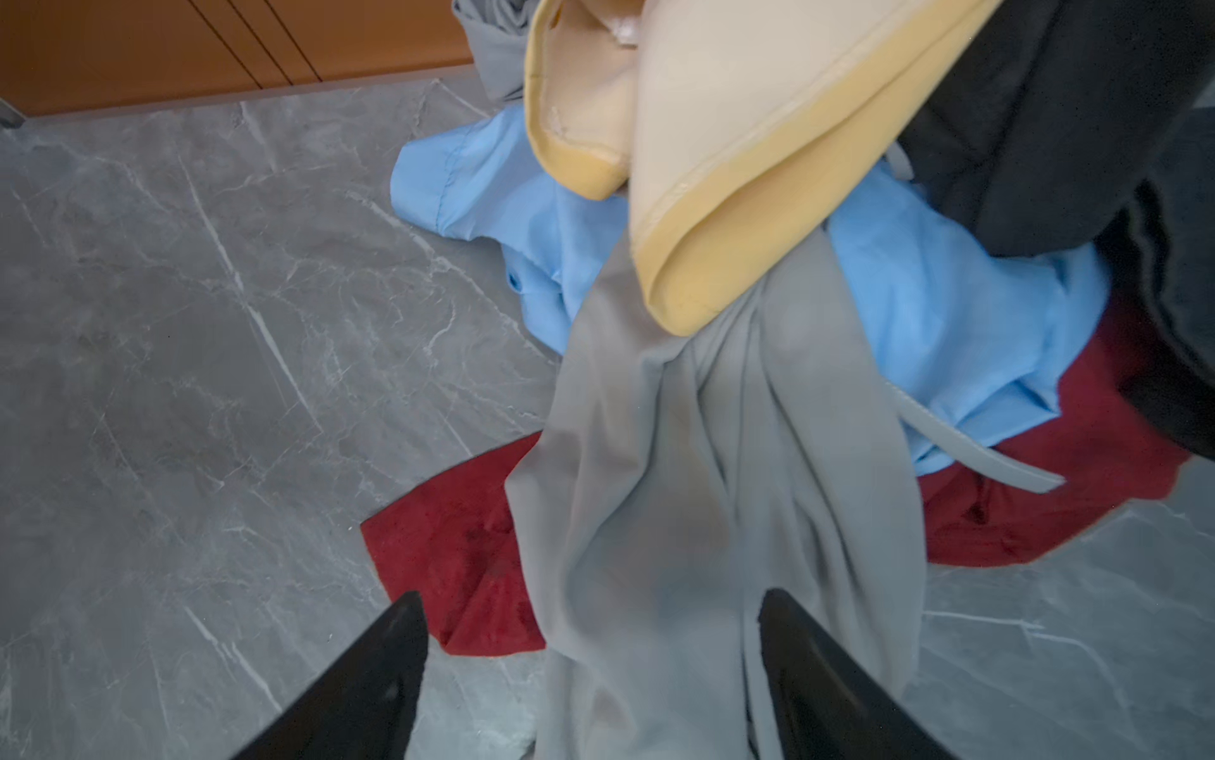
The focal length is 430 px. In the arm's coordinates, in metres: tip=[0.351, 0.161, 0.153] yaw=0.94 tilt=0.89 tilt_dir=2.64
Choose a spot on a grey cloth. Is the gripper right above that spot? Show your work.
Grey cloth: pixel (715, 479)
Going straight down, the gripper lands at: (622, 592)
Error right in the image ≈ 0.038 m
Error up in the image ≈ 0.038 m
Image right, in the arm's axes = (cos(yaw), sin(yaw)) = (cos(0.94), sin(0.94)) = (0.590, 0.808)
Image up, in the arm's axes = (-sin(yaw), cos(yaw)) = (-0.808, 0.590)
Move = error right · image right + error up · image up = 0.038 · (0.590, 0.808) + 0.038 · (-0.808, 0.590) = (-0.008, 0.053) m
Target = tip + move = (0.351, 0.161) + (-0.008, 0.053) = (0.343, 0.214) m
Distance to move = √((-0.008)² + 0.053²) = 0.054 m
Lined up (within 0.02 m)? 0.054 ≥ 0.02, so no
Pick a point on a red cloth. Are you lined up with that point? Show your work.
Red cloth: pixel (440, 539)
Going straight down, the gripper lands at: (622, 592)
Error right in the image ≈ -0.105 m
Error up in the image ≈ 0.023 m
Image right, in the arm's axes = (cos(yaw), sin(yaw)) = (cos(0.94), sin(0.94)) = (0.590, 0.808)
Image up, in the arm's axes = (-sin(yaw), cos(yaw)) = (-0.808, 0.590)
Move = error right · image right + error up · image up = -0.105 · (0.590, 0.808) + 0.023 · (-0.808, 0.590) = (-0.081, -0.071) m
Target = tip + move = (0.351, 0.161) + (-0.081, -0.071) = (0.270, 0.090) m
Distance to move = √((-0.081)² + (-0.071)²) = 0.108 m
Lined up (within 0.02 m)? 0.108 ≥ 0.02, so no
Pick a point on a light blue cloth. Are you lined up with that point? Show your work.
Light blue cloth: pixel (981, 325)
Going straight down, the gripper lands at: (622, 592)
Error right in the image ≈ 0.146 m
Error up in the image ≈ 0.088 m
Image right, in the arm's axes = (cos(yaw), sin(yaw)) = (cos(0.94), sin(0.94)) = (0.590, 0.808)
Image up, in the arm's axes = (-sin(yaw), cos(yaw)) = (-0.808, 0.590)
Move = error right · image right + error up · image up = 0.146 · (0.590, 0.808) + 0.088 · (-0.808, 0.590) = (0.015, 0.170) m
Target = tip + move = (0.351, 0.161) + (0.015, 0.170) = (0.366, 0.331) m
Distance to move = √(0.015² + 0.170²) = 0.171 m
Lined up (within 0.02 m)? 0.171 ≥ 0.02, so no
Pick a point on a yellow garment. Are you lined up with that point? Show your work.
Yellow garment: pixel (731, 104)
Going straight down, the gripper lands at: (622, 592)
Error right in the image ≈ 0.051 m
Error up in the image ≈ 0.147 m
Image right, in the arm's axes = (cos(yaw), sin(yaw)) = (cos(0.94), sin(0.94)) = (0.590, 0.808)
Image up, in the arm's axes = (-sin(yaw), cos(yaw)) = (-0.808, 0.590)
Move = error right · image right + error up · image up = 0.051 · (0.590, 0.808) + 0.147 · (-0.808, 0.590) = (-0.089, 0.128) m
Target = tip + move = (0.351, 0.161) + (-0.089, 0.128) = (0.262, 0.289) m
Distance to move = √((-0.089)² + 0.128²) = 0.156 m
Lined up (within 0.02 m)? 0.156 ≥ 0.02, so no
